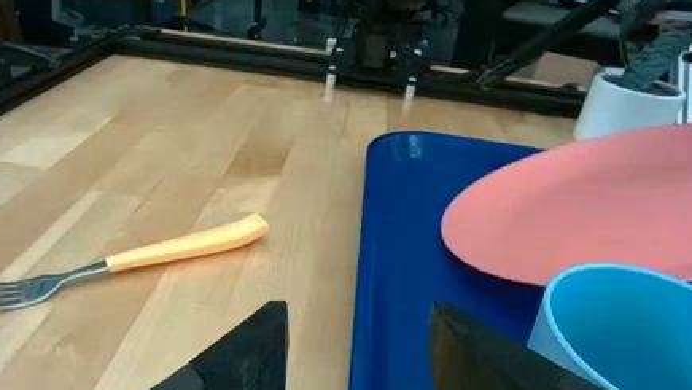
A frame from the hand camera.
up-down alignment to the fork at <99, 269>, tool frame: 7.2 cm down
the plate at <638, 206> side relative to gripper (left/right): right
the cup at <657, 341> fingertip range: 15.5 cm
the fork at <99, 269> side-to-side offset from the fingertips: 14.1 cm left
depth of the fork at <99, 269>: 31.7 cm
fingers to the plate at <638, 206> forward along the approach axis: 24.1 cm
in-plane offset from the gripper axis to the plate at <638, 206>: 21.5 cm right, 4.5 cm down
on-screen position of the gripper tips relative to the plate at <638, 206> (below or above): below
